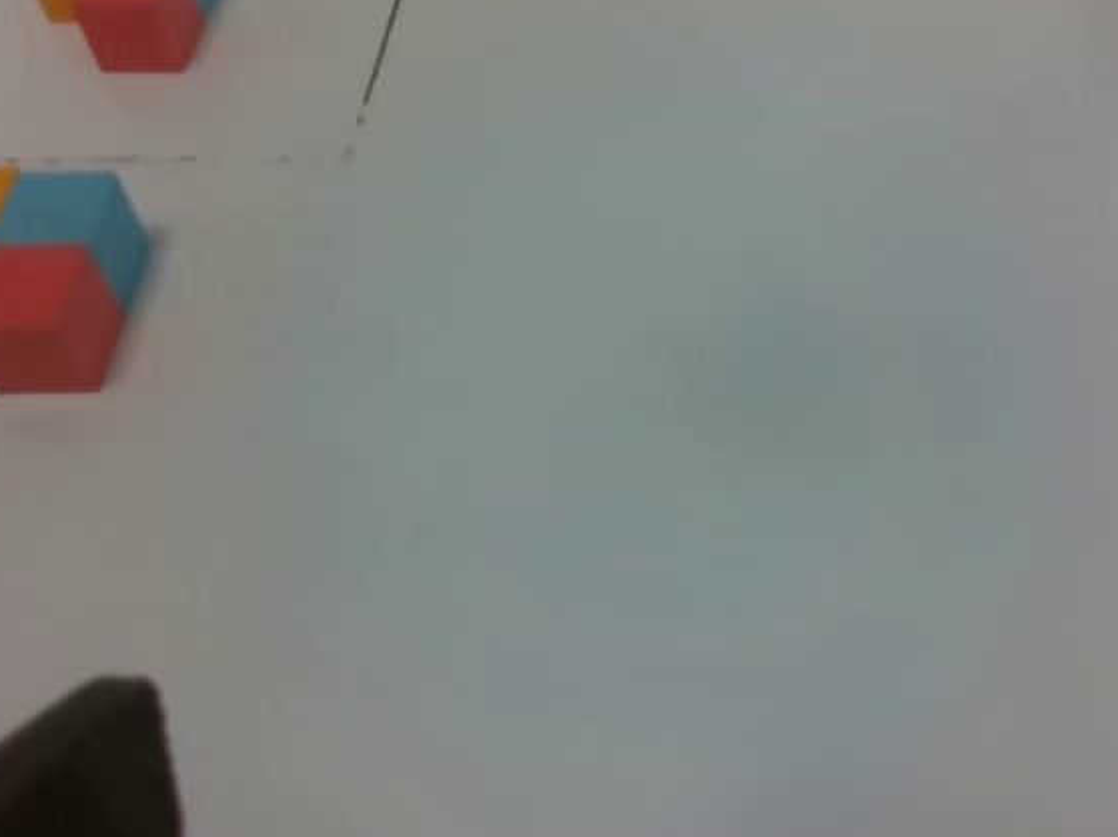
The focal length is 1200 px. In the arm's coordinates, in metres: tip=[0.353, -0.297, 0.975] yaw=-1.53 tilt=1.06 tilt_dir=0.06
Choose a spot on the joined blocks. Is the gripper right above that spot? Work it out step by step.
Joined blocks: at (53, 289)
Spot straight below the gripper: below the picture
Gap right in the picture: about -0.212 m
Gap up in the picture: about 0.259 m
Picture right, in the arm's axes = (cos(yaw), sin(yaw)) = (cos(-1.53), sin(-1.53)) = (0.041, -0.999)
Picture up, in the arm's axes = (-sin(yaw), cos(yaw)) = (0.999, 0.041)
Move = gap right * picture right + gap up * picture up = -0.212 * (0.041, -0.999) + 0.259 * (0.999, 0.041) = (0.250, 0.222) m
Goal = tip + move = (0.353, -0.297) + (0.250, 0.222) = (0.603, -0.075) m
Length of the move = sqrt(0.250^2 + 0.222^2) = 0.334 m
Lined up (within 0.02 m)? 0.334 >= 0.02, so no
